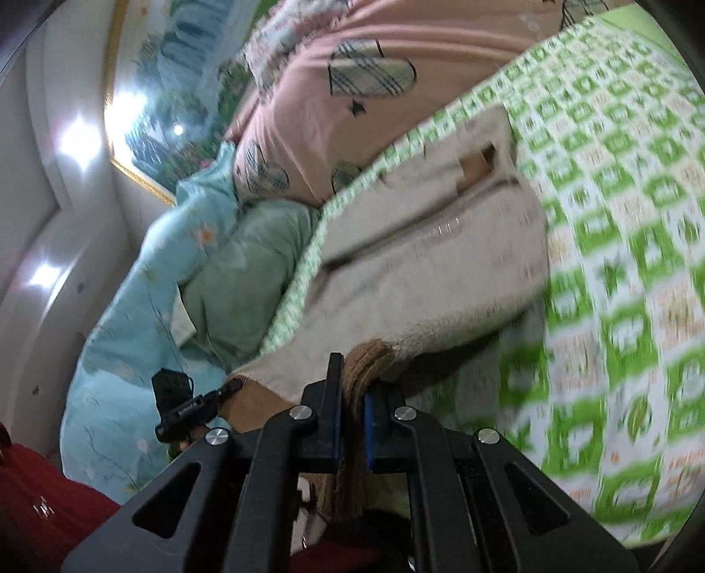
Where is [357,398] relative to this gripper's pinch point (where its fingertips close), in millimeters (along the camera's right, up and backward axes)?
(2, -4, 33)

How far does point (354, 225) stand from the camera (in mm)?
533

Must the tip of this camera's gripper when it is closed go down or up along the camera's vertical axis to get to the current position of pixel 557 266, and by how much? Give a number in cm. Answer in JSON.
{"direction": "up", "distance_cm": 5.5}

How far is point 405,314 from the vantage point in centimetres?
29.6

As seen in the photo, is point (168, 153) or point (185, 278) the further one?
point (168, 153)

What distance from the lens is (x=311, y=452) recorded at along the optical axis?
0.07 m

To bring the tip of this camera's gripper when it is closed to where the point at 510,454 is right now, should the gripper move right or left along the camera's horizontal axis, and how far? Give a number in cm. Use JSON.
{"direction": "right", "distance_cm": 4.5}

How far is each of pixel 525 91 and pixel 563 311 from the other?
38.6cm

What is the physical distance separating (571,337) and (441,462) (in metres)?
0.14

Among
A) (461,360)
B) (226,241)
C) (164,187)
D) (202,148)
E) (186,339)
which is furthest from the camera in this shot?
(164,187)

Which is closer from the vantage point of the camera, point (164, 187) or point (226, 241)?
point (226, 241)

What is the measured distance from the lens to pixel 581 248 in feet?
0.48

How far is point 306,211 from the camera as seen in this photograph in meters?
0.83

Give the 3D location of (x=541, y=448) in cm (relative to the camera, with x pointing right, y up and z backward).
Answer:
(11.0, -9.0, -10.6)

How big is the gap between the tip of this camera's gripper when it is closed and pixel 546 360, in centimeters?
12.6

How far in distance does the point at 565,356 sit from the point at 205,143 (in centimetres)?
141.6

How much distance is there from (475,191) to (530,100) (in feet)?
0.64

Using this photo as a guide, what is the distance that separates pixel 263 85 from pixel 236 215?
0.47 m

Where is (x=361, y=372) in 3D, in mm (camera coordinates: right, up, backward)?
(5, -31, -100)

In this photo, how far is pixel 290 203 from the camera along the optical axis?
85.6 centimetres

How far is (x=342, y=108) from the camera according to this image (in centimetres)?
54.1

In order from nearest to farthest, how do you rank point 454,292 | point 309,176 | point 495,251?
point 495,251
point 454,292
point 309,176

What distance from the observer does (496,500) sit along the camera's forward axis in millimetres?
44

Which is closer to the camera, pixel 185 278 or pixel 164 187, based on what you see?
pixel 185 278

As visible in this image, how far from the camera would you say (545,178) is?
0.21 metres

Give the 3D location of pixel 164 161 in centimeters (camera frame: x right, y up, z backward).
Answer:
(-106.4, 74.3, -116.2)

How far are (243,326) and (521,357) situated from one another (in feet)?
2.21
